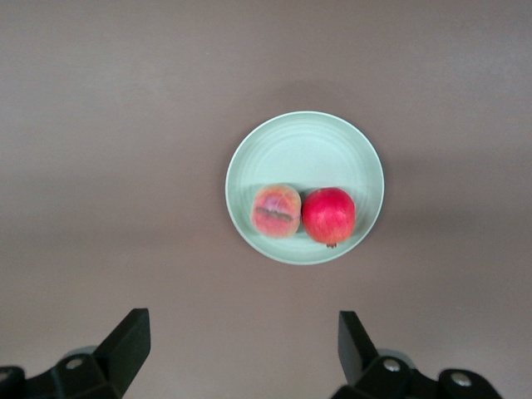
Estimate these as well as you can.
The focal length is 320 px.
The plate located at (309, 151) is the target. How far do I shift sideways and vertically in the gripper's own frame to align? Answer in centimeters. 7.3 cm right and 9.5 cm up
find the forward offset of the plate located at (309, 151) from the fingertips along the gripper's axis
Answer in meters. 0.307 m
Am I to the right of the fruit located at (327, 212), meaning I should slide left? no
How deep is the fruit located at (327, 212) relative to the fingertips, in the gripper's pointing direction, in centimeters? 25.9 cm
